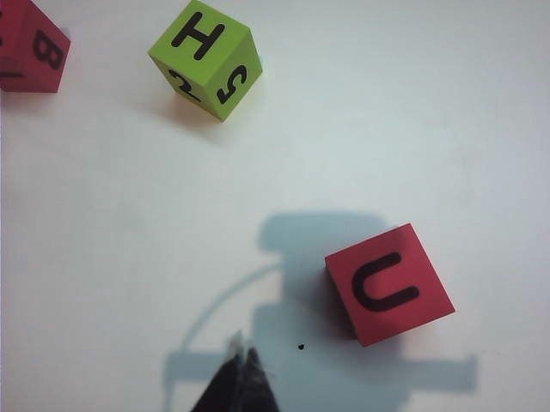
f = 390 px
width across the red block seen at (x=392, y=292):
1.9 in
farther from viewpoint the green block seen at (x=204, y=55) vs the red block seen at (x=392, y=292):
The green block
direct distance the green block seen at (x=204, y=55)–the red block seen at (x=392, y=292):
7.3 in
